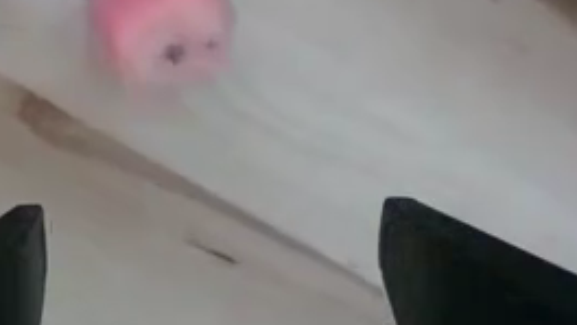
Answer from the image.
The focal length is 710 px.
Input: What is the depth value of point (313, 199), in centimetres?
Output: Depth: 19.0 cm.
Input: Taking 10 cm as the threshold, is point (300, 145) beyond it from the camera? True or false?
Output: true
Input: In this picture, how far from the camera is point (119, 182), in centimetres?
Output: Looks like 17.3 cm.
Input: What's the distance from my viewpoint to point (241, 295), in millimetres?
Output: I'd say 189 mm.
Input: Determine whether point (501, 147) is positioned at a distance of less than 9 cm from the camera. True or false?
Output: false
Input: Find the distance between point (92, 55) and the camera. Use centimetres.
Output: Its depth is about 16.6 cm.
